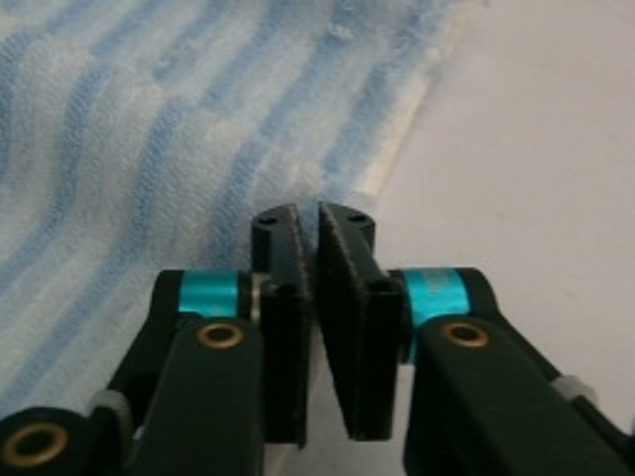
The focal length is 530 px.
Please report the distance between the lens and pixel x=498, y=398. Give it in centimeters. 6.0 centimeters.
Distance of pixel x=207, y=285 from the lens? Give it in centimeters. 7.6 centimeters.
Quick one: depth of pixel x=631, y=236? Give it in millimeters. 136 millimeters.
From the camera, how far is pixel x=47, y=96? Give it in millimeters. 101 millimeters.
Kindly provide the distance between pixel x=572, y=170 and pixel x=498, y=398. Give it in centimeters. 10.3 centimeters.
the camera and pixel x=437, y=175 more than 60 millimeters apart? Yes.
